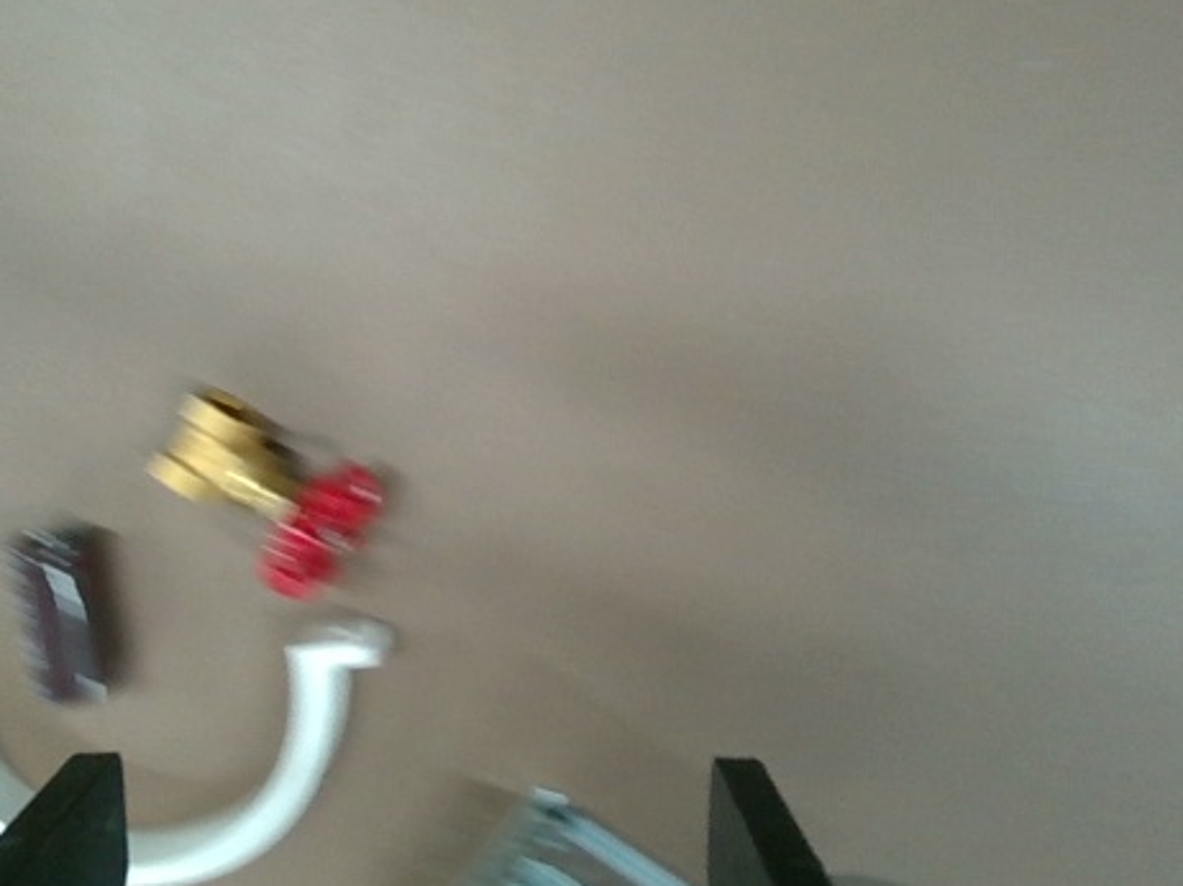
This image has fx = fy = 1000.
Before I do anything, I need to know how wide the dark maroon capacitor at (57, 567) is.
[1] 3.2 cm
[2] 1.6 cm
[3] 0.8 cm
[1] 3.2 cm
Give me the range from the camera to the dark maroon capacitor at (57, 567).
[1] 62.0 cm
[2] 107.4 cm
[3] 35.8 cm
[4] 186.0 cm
[3] 35.8 cm
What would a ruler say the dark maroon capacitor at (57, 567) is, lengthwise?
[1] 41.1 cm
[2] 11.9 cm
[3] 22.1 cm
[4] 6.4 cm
[4] 6.4 cm
